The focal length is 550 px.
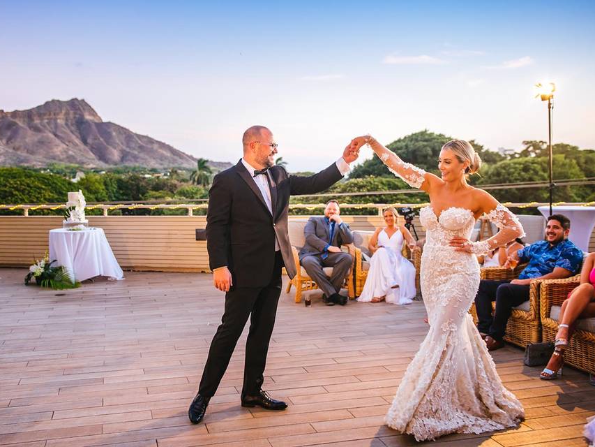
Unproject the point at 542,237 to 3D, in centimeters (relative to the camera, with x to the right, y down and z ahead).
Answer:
(305, 17, 690)

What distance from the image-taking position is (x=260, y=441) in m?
2.74

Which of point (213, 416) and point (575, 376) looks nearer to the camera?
point (213, 416)

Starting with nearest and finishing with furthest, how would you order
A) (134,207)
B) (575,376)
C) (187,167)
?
(575,376) < (134,207) < (187,167)

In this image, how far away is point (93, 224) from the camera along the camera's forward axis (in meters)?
9.60

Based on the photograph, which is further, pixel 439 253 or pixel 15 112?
pixel 15 112

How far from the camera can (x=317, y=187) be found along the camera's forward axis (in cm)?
316

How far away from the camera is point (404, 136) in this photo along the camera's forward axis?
72.0ft

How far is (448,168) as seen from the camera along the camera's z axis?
3042mm

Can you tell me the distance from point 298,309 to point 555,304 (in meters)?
2.90

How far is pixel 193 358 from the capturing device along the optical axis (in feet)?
14.0

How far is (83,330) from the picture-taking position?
207 inches

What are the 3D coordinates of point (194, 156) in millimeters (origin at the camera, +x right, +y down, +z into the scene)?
(-6782, -4405, 36603)

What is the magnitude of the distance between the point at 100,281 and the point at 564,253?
21.4ft

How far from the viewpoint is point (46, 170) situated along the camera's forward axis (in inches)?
1337

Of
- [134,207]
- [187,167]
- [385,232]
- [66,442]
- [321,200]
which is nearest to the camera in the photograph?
[66,442]

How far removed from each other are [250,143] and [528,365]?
262 cm

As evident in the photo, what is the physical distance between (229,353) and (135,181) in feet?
72.2

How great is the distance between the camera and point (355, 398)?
11.0 ft

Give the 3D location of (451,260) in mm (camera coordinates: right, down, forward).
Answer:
(853, 206, 3067)

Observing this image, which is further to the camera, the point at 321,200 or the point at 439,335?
the point at 321,200

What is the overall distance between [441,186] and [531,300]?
1.72 m

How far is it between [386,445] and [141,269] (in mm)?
7555
